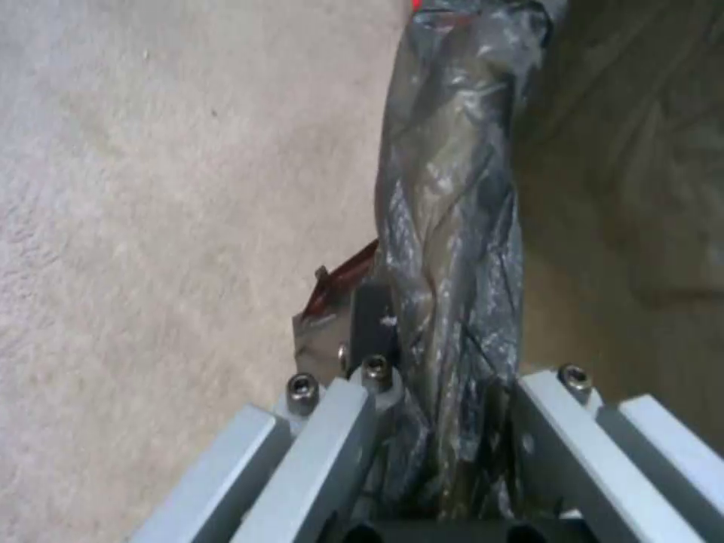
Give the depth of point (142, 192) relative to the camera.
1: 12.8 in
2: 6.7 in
1
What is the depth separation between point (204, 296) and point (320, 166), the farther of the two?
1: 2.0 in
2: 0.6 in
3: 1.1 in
1
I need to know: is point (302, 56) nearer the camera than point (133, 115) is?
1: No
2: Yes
1
